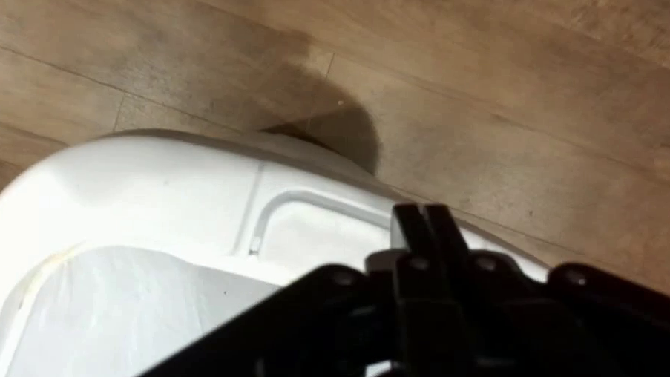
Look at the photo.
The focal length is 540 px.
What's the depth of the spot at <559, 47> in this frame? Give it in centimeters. 75.8 centimeters
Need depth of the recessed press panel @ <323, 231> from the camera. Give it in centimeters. 21.5 centimeters
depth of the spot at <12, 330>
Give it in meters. 0.209 meters
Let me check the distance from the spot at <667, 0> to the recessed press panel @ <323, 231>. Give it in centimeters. 76.6 centimeters
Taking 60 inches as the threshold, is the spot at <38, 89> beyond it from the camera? No
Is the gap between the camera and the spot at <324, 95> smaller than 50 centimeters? No
